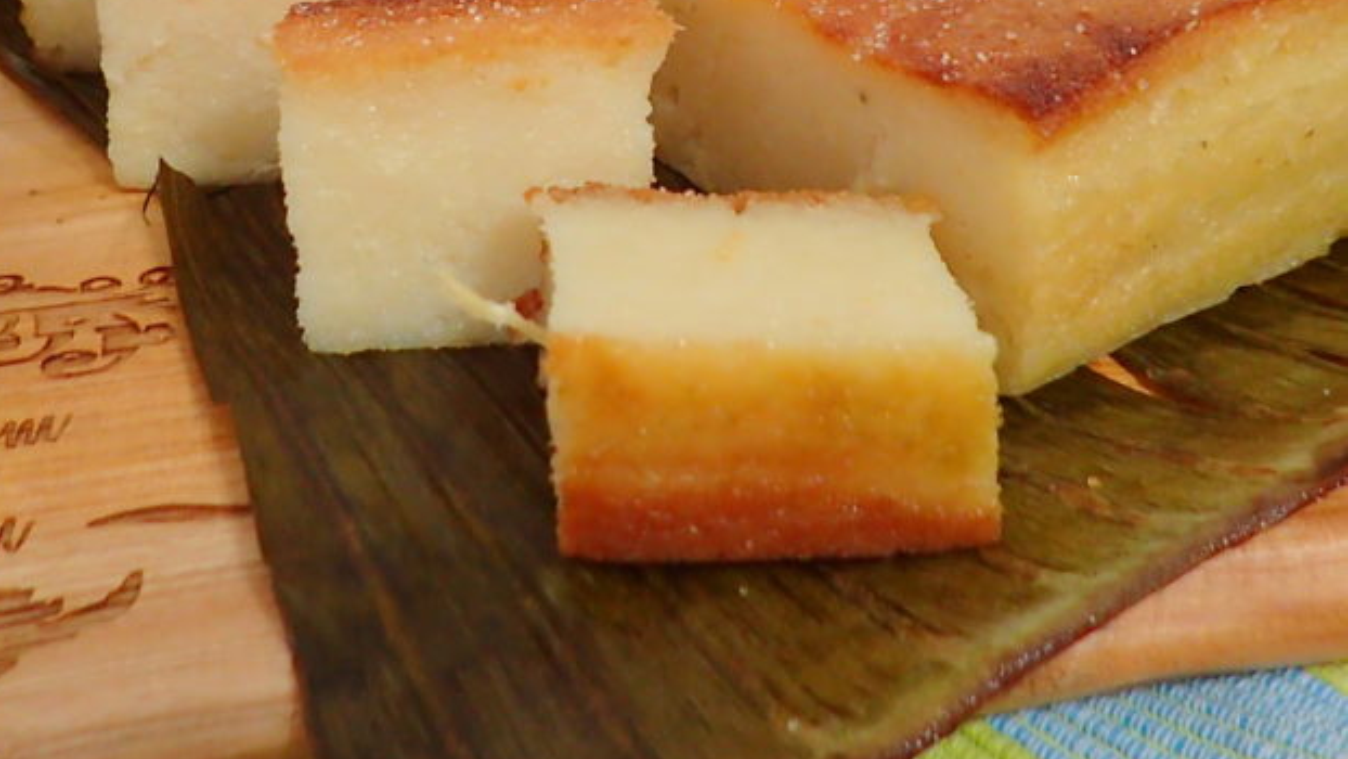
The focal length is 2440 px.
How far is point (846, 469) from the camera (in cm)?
28.5
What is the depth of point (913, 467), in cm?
28.5
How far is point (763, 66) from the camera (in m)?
0.34
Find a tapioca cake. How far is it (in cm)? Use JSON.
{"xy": [759, 378], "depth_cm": 28.2}
